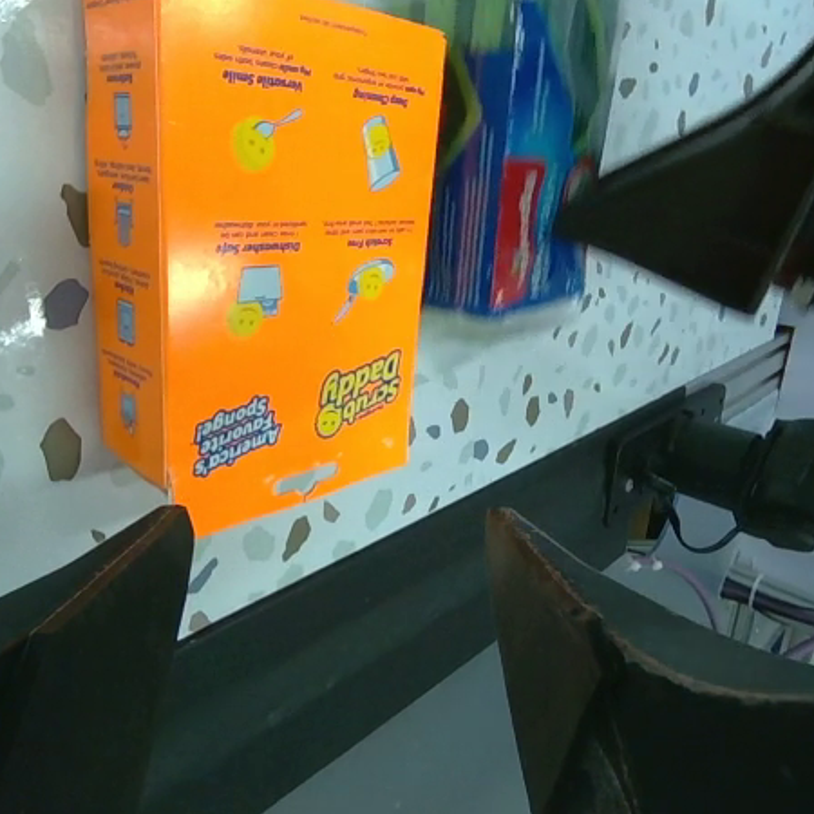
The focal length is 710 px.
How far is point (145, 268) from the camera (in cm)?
18.3
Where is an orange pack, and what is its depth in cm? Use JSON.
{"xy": [265, 114], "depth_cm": 18.5}
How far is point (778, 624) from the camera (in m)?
0.800
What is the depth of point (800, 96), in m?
0.210
